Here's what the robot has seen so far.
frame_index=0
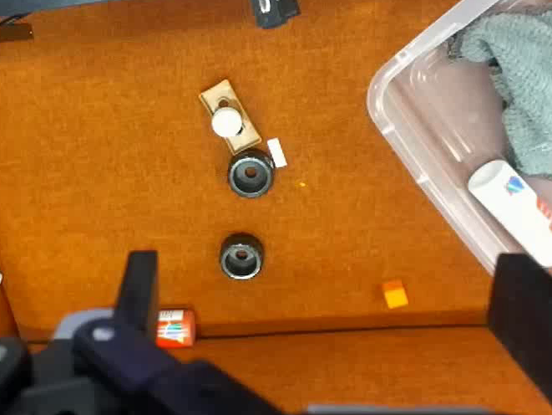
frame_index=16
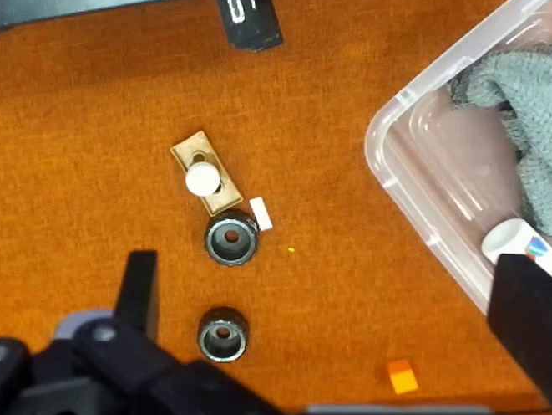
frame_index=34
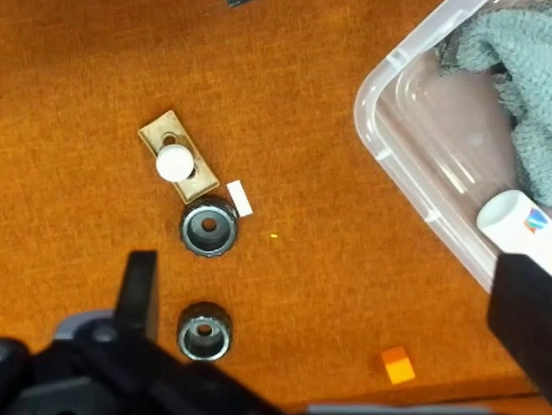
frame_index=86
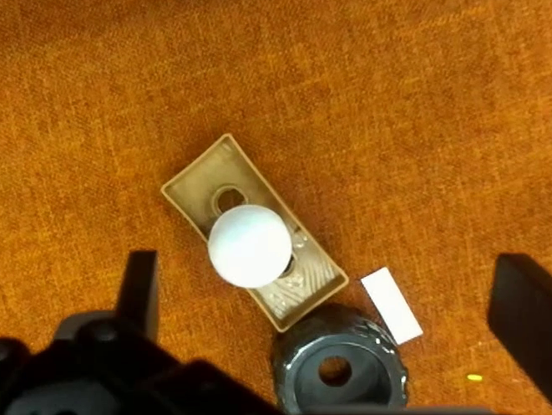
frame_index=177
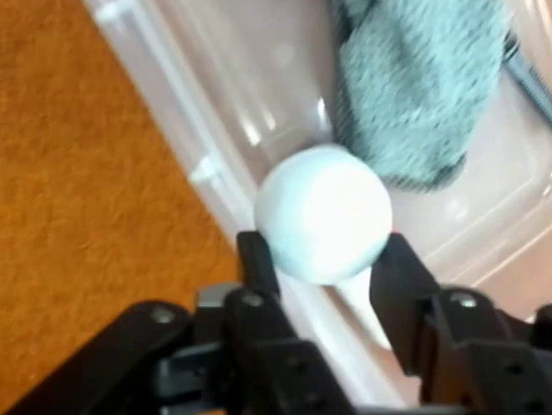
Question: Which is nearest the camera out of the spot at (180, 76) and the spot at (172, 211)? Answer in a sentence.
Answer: Of the spot at (180, 76) and the spot at (172, 211), the camera is closer to the spot at (180, 76).

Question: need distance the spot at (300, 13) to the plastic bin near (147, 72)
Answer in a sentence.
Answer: The 3D distance between the spot at (300, 13) and the plastic bin near (147, 72) comes to 0.171 meters.

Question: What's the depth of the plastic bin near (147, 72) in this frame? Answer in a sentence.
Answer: The distance from the camera to the plastic bin near (147, 72) comes out to 0.206 meters.

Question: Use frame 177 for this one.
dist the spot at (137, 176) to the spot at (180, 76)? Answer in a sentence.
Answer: Going straight from the spot at (137, 176) to the spot at (180, 76) covers 0.160 meters.

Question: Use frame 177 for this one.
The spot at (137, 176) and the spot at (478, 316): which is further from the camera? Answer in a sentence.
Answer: Of the spot at (137, 176) and the spot at (478, 316), the one farther from the camera is the spot at (137, 176).

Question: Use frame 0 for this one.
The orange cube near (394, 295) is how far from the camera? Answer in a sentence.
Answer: Measured from the camera, the orange cube near (394, 295) is 0.852 meters away.

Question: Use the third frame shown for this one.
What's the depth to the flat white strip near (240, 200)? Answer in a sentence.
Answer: The flat white strip near (240, 200) appears at a camera distance of 0.632 meters.

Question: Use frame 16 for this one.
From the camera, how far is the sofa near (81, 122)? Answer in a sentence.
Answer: The sofa near (81, 122) is at a depth of 0.658 meters.

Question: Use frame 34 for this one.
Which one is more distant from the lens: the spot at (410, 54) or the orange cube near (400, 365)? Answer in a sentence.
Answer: Of the spot at (410, 54) and the orange cube near (400, 365), the one with the larger depth is the orange cube near (400, 365).

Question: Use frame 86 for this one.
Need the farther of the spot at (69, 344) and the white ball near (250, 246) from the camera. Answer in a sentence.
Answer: Depth comparison of the spot at (69, 344) and the white ball near (250, 246): the farther is the white ball near (250, 246).

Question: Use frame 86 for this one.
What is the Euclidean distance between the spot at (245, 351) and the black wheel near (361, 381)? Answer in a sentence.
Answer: The direct distance between the spot at (245, 351) and the black wheel near (361, 381) works out to 0.056 meters.

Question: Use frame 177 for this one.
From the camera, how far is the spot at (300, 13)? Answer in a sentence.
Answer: The distance from the camera to the spot at (300, 13) is 0.354 meters.

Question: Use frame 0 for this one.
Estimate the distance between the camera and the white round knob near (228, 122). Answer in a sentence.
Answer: The image puts the white round knob near (228, 122) at a depth of 0.739 meters.

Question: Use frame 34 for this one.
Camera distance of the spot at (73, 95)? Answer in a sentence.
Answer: The image puts the spot at (73, 95) at a depth of 0.588 meters.

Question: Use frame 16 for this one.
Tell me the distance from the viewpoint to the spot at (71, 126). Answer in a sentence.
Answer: The spot at (71, 126) appears at a camera distance of 0.659 meters.

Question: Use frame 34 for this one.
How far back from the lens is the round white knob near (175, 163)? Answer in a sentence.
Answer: The distance from the camera to the round white knob near (175, 163) comes out to 0.592 meters.

